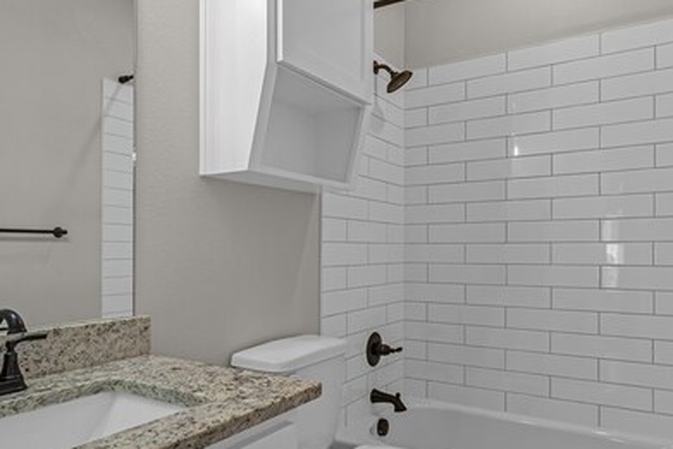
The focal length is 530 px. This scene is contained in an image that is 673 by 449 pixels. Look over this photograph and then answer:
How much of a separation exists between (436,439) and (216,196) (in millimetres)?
1668

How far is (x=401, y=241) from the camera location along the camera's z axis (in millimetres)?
2810

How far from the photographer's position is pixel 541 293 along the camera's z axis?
8.00 ft

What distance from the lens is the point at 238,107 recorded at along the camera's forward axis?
5.01 ft

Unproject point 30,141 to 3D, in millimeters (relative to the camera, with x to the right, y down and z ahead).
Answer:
(-663, -177, 1148)

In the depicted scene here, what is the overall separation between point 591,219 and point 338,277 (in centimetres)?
114

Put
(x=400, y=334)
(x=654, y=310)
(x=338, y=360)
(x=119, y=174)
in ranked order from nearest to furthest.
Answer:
1. (x=119, y=174)
2. (x=338, y=360)
3. (x=654, y=310)
4. (x=400, y=334)

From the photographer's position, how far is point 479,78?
2.65 m

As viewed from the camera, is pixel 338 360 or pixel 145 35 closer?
pixel 145 35

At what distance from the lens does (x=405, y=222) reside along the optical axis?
2.83 metres

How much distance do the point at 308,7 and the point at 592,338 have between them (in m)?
1.80

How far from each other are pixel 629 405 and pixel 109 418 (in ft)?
6.83

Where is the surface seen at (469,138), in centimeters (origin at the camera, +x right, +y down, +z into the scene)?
(66, -42, 266)

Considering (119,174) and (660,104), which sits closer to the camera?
(119,174)

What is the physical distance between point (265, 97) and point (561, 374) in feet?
5.95

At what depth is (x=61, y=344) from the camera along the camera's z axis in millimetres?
1195

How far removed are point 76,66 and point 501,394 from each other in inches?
87.2

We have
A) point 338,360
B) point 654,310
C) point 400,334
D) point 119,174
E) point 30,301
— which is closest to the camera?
point 30,301

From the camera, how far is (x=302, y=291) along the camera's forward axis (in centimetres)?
206

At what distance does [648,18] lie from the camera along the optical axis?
2.31m

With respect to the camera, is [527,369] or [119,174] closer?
[119,174]

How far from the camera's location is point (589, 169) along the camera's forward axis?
2.36 m

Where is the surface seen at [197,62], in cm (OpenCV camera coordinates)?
(-42, -48, 160)
